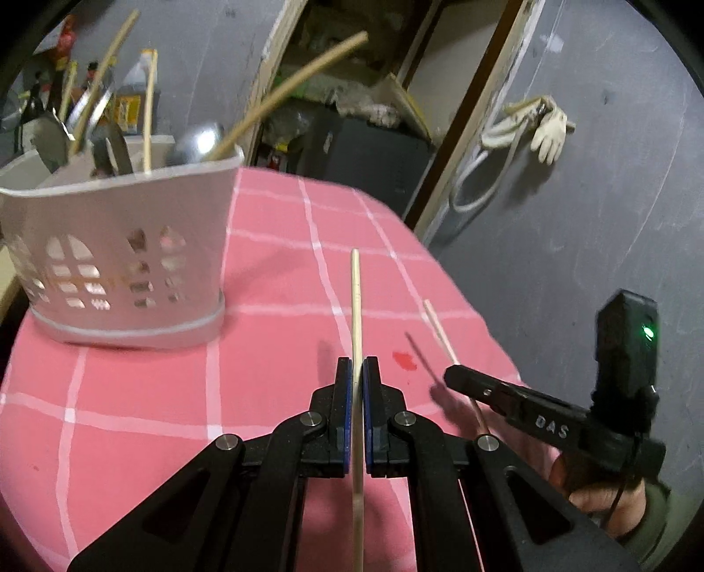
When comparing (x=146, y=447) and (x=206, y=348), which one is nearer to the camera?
(x=146, y=447)

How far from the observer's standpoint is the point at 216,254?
147 mm

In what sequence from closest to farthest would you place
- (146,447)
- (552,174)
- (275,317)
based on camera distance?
(146,447) < (275,317) < (552,174)

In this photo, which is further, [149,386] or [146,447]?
[149,386]

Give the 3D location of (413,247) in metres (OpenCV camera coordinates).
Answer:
(0.092, -0.076, 0.403)

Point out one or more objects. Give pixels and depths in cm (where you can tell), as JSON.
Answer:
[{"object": "white utensil basket", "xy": [119, 260]}, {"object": "pink checked tablecloth", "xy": [273, 352], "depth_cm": 19.3}, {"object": "wooden chopstick", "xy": [355, 304], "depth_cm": 14.1}]

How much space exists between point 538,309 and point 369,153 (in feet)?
3.09

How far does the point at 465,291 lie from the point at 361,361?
3.108ft

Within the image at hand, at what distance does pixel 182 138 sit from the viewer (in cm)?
12.1

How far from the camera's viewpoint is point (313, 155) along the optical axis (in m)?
1.26

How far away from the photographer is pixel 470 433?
0.626 feet

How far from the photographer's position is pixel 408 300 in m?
0.30

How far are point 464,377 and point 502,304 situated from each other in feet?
2.48

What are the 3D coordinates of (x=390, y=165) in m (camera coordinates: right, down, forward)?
(0.177, -0.628, 1.173)

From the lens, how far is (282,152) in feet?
5.32

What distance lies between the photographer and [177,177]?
90mm

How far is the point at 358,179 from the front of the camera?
1.18 m

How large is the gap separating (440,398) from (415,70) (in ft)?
6.67
